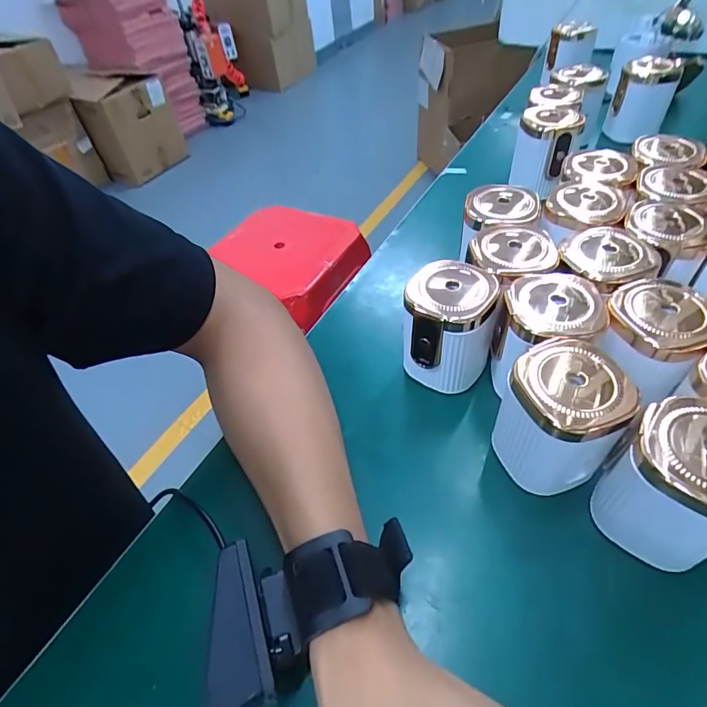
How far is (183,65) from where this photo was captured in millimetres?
2206

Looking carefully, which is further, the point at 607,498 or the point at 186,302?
the point at 186,302

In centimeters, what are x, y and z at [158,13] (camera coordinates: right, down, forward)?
(-93.2, -162.2, 210.9)

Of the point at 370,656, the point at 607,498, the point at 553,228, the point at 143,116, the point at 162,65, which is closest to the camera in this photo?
the point at 370,656

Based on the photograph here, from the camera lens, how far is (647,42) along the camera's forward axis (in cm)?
64.4

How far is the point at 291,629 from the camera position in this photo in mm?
194

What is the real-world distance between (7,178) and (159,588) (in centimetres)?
22.0

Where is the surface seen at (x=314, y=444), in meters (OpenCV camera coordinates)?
(-0.021, 0.048, 0.237)

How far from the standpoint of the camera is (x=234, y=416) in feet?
0.842

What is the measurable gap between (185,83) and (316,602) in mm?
2643

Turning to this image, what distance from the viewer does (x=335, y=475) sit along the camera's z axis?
0.233 m

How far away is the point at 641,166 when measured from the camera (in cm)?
36.6

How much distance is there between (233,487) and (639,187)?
0.374m

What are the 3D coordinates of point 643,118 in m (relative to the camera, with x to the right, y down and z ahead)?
(0.360, -0.292, 0.549)

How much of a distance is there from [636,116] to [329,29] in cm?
205.3

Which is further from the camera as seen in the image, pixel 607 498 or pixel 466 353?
pixel 466 353

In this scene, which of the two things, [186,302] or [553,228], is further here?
[553,228]

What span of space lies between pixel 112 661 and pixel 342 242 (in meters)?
0.835

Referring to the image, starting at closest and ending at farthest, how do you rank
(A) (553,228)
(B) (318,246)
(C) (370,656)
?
(C) (370,656) < (A) (553,228) < (B) (318,246)

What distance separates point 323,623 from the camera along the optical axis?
177mm

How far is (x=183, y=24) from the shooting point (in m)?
2.161

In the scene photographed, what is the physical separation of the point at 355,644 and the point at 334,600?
0.017 metres

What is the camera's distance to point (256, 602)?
0.202 meters
